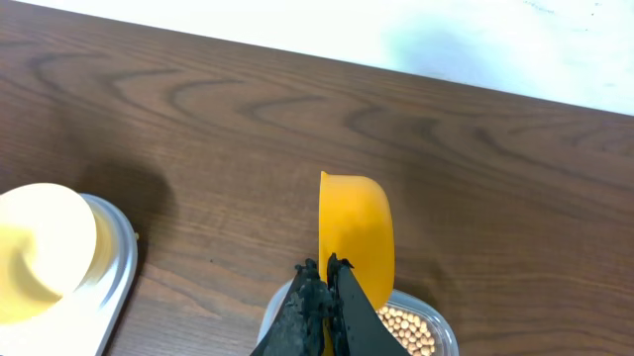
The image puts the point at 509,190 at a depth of 15.4 inches.
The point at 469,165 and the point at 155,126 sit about 15.8 inches from each other.
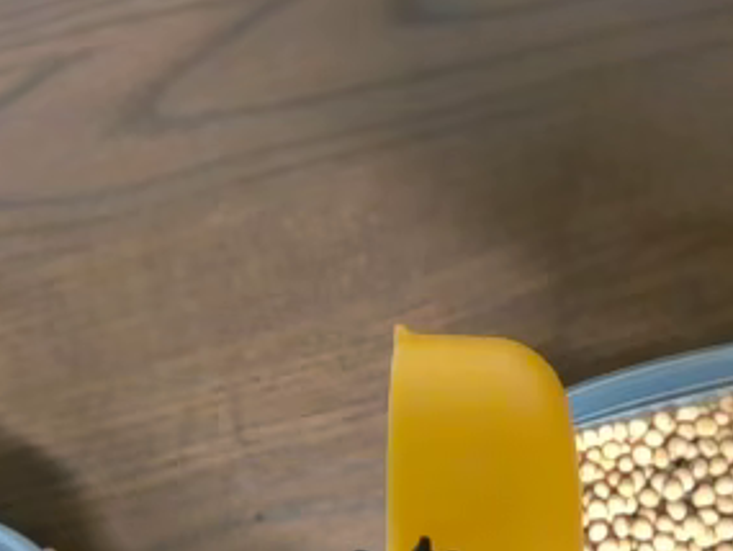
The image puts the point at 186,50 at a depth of 15.9 inches.
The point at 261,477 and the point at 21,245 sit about 6.2 inches from each other.
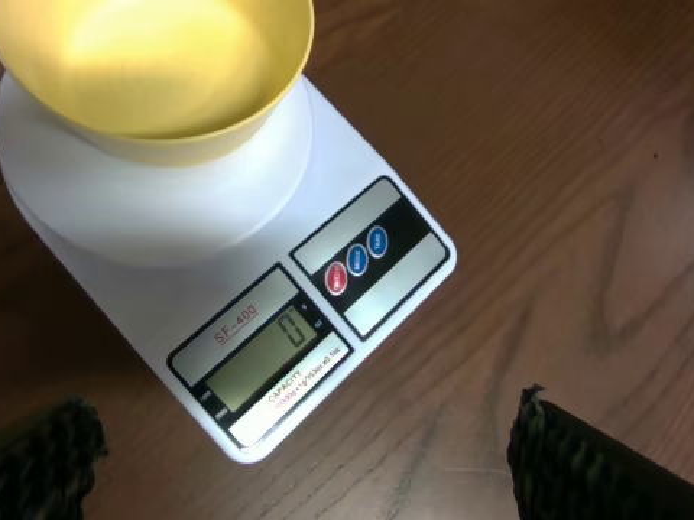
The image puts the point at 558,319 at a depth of 10.6 inches.
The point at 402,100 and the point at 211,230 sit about 5.9 inches from each other.
